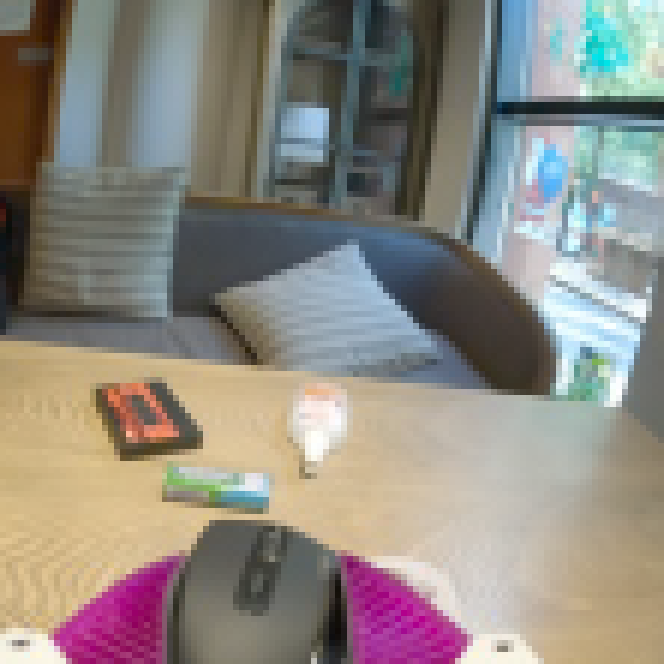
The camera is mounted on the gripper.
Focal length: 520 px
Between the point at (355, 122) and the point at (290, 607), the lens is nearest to the point at (290, 607).
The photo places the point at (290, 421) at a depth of 0.53 m.
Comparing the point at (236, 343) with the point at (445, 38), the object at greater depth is the point at (445, 38).
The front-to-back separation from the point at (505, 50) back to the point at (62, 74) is 0.31 m.
